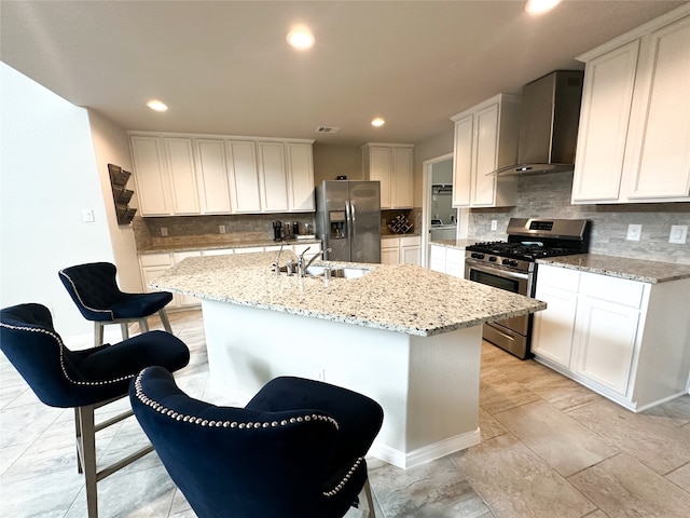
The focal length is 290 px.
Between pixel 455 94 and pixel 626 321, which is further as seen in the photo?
pixel 455 94

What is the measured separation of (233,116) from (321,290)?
2654 mm

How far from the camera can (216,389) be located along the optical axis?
6.67ft

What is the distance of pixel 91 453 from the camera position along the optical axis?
121cm

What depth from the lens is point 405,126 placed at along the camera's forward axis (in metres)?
3.76

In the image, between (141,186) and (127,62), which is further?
(141,186)

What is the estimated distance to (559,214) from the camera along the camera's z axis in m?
2.67

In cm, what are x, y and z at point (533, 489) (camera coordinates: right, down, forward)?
(86, 105, 133)

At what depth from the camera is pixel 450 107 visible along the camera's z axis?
3.09 m

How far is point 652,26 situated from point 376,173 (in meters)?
3.23

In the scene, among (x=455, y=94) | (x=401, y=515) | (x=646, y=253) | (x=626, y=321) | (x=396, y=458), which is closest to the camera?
(x=401, y=515)

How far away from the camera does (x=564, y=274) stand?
6.84 ft

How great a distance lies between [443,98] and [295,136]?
82.4 inches

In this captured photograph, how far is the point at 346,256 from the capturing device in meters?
4.30

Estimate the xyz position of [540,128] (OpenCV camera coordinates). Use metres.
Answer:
(1.66, -1.10, 2.46)

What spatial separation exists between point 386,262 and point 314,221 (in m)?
1.37

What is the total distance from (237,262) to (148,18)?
1.59m

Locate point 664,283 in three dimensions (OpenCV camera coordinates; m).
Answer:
(1.86, 0.14, 1.69)

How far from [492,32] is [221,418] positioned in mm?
2422

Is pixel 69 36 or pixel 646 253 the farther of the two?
pixel 646 253

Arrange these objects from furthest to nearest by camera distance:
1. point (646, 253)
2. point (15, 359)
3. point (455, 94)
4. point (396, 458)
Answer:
point (455, 94), point (646, 253), point (396, 458), point (15, 359)

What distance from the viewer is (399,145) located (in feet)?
15.4

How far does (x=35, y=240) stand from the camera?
9.00 feet
